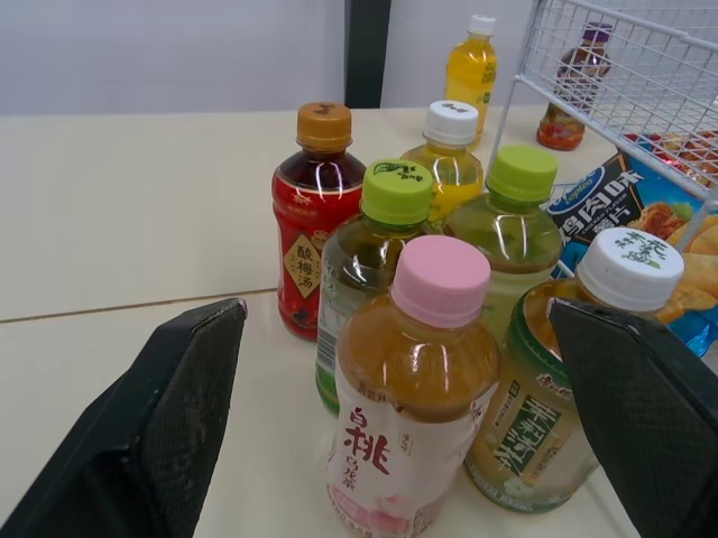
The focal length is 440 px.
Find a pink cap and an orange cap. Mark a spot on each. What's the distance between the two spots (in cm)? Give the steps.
Pink cap: pixel (441, 283), depth ≈ 13.4 cm
Orange cap: pixel (324, 127), depth ≈ 23.1 cm
Offset across the image ≈ 9.0 cm
Depth offset = 23.1 - 13.4 = 9.7 cm
Distance = √(offset across the image² + depth offset²) = √(9.0² + 9.7²) = 13.2 cm
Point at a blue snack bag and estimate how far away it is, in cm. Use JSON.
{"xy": [595, 200], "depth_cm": 32.4}
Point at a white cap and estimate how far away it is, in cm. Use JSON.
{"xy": [632, 269], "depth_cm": 14.4}
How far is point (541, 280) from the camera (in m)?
0.217
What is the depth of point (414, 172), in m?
0.191
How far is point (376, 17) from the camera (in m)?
0.728
